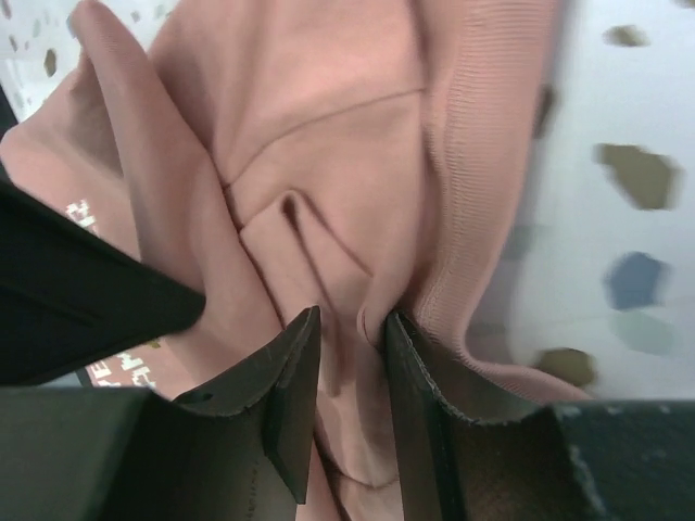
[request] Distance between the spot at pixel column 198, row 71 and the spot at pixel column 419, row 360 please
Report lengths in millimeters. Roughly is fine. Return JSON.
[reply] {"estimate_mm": 135}
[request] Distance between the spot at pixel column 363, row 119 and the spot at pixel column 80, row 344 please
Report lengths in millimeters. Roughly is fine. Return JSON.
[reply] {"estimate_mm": 113}
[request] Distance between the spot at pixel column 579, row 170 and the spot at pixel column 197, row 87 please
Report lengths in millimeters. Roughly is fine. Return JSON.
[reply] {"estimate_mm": 136}
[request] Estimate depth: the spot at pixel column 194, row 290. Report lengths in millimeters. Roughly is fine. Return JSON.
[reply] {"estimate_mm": 165}
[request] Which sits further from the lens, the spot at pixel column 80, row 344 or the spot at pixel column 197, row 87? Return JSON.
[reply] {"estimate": "spot at pixel column 197, row 87"}
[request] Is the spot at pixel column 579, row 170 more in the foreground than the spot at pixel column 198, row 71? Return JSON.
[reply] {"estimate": true}
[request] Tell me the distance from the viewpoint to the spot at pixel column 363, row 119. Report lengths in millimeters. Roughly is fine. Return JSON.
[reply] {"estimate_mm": 127}
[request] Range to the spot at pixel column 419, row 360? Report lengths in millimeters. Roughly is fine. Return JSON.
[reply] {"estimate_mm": 97}
